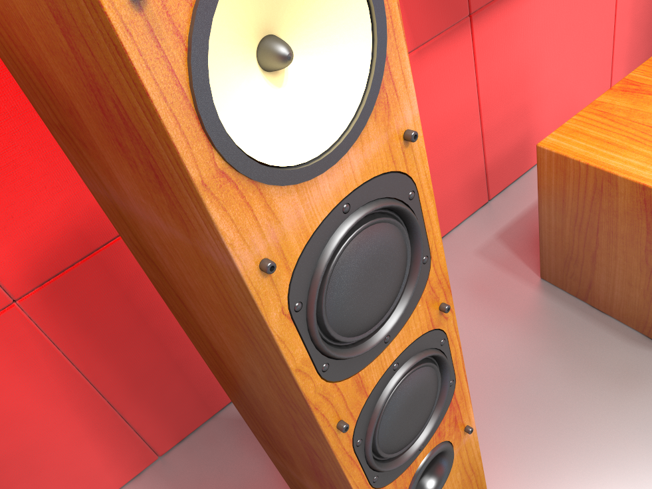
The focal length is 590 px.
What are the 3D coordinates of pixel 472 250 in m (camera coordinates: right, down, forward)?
(0.35, 0.02, 1.42)

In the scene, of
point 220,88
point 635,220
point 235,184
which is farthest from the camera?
point 635,220

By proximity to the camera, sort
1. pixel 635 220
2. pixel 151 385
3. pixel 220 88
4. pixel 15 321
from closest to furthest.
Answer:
1. pixel 220 88
2. pixel 15 321
3. pixel 635 220
4. pixel 151 385

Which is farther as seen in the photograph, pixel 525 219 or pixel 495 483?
pixel 525 219

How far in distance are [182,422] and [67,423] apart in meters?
0.24

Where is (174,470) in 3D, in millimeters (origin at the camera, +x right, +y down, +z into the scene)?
(-309, 460, 1197)

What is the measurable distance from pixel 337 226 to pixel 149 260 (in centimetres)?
21

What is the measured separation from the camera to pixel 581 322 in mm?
1198

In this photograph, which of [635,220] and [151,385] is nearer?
[635,220]

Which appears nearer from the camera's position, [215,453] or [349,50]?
[349,50]

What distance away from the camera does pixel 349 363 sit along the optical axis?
0.52 metres

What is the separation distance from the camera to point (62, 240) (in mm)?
904

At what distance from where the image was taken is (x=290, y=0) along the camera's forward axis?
0.37m

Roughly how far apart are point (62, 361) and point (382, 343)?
2.20 feet

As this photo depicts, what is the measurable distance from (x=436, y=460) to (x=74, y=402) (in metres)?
0.65

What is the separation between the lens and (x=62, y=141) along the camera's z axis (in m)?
0.49

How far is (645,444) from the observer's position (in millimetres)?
995

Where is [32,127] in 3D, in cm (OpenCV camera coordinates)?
(-40, -16, 81)

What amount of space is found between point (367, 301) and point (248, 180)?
0.18m

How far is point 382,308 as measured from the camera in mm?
522

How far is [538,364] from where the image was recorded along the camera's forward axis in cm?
116

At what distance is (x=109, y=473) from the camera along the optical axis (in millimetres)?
1162

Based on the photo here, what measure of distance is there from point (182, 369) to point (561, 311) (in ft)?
2.58
